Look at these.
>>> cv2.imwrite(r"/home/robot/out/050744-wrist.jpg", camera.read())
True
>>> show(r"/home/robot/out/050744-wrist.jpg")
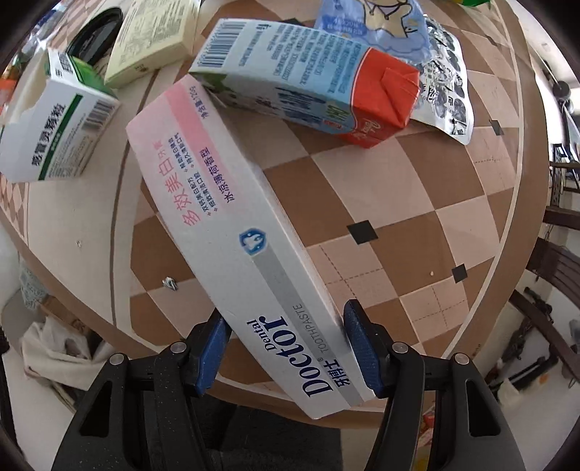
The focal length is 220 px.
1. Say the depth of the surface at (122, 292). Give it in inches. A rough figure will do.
6
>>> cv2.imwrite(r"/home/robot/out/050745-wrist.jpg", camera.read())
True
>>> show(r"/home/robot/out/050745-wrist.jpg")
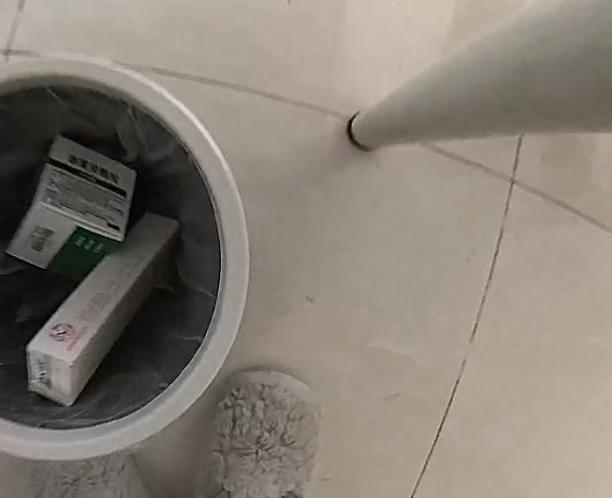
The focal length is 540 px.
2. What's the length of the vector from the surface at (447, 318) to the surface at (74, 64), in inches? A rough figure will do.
19
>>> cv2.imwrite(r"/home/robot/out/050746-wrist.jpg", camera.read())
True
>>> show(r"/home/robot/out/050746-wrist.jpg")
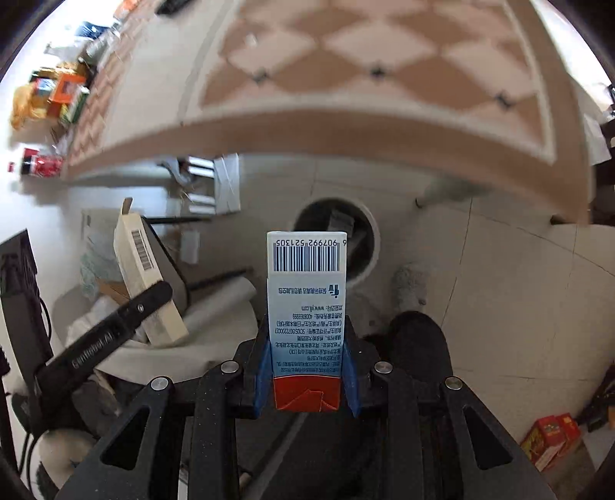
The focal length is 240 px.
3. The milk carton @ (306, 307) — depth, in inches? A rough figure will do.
4
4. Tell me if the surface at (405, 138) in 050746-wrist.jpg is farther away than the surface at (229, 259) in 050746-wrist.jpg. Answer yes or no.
no
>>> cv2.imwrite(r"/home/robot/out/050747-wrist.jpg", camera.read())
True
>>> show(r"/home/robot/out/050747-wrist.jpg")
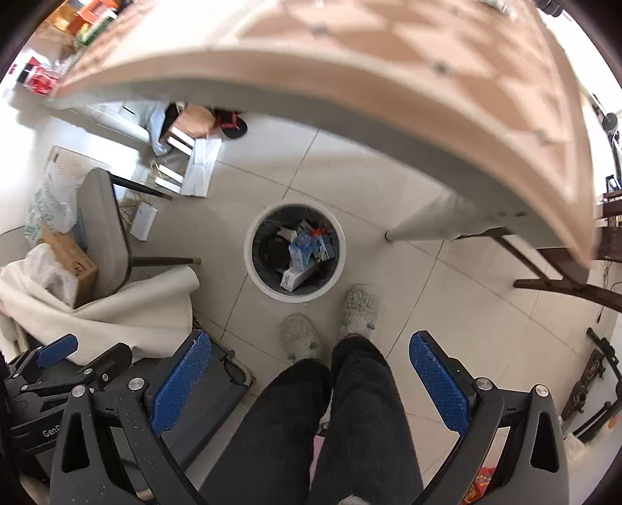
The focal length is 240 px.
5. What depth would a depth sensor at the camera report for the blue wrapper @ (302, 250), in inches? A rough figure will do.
24
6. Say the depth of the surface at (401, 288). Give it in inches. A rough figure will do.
31
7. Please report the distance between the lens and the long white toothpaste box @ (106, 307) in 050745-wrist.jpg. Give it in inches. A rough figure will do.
14
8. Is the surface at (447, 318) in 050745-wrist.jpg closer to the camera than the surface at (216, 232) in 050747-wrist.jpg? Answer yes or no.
yes
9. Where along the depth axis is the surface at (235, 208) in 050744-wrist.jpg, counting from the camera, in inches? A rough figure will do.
3
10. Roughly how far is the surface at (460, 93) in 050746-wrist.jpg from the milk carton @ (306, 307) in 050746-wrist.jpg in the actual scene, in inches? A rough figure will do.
6
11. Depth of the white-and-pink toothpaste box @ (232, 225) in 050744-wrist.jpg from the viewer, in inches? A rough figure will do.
3
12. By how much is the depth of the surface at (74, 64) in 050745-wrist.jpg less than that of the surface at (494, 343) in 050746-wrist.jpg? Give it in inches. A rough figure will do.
16
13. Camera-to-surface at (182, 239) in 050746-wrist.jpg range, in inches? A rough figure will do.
44
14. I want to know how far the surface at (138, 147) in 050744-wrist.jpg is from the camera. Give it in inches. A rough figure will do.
3
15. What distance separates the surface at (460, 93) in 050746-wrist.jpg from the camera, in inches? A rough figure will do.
4
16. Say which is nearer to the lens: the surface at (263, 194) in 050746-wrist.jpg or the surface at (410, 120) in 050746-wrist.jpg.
surface at (410, 120) in 050746-wrist.jpg
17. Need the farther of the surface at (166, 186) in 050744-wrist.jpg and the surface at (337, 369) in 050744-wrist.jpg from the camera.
surface at (337, 369) in 050744-wrist.jpg
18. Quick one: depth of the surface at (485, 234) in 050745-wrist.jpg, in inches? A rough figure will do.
24
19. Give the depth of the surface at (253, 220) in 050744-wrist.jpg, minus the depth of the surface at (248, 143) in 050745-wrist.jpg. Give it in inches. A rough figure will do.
-19
